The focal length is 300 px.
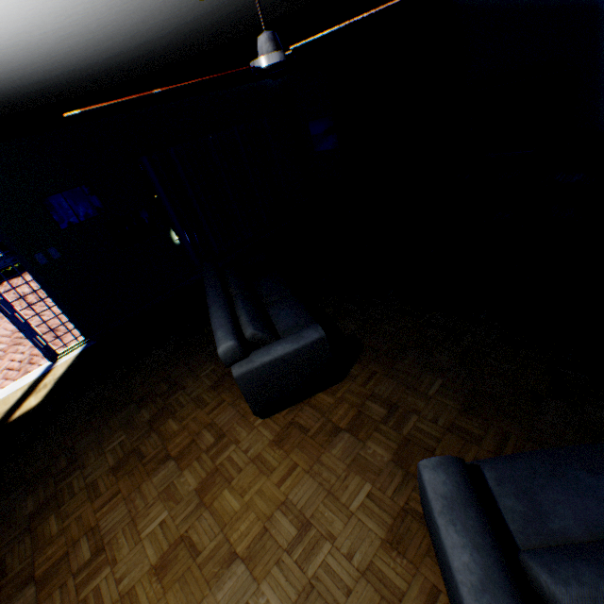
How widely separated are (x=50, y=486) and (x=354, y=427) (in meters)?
3.25

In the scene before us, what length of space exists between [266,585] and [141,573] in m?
1.03

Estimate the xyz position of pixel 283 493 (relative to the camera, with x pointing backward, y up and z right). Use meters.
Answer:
(-2.51, -1.59, -0.15)

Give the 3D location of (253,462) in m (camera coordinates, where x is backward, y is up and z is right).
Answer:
(-2.80, -1.49, -0.45)

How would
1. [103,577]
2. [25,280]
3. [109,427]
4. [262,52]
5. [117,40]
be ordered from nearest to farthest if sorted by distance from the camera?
1. [262,52]
2. [117,40]
3. [103,577]
4. [109,427]
5. [25,280]

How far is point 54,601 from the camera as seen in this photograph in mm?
2295

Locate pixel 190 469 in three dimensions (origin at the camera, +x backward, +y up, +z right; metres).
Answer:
(-2.91, -1.62, -1.08)

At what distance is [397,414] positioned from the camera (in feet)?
9.25

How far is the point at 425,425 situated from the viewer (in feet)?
8.76

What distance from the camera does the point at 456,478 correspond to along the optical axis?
1.60 m

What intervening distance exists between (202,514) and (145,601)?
0.59 metres

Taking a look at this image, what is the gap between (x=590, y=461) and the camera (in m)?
1.65

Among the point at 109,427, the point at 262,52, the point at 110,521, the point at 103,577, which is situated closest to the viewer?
the point at 262,52

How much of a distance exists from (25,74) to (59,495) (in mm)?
3689

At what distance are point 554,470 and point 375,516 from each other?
120cm

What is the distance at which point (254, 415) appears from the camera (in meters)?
3.24

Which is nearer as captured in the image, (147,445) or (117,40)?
(117,40)

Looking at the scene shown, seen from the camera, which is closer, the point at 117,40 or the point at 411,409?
the point at 117,40

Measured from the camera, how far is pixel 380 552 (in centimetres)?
203

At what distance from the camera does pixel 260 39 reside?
4.76 feet

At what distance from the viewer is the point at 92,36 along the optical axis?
1.79 metres

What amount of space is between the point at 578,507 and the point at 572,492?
72 mm

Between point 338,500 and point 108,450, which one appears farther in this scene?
point 108,450
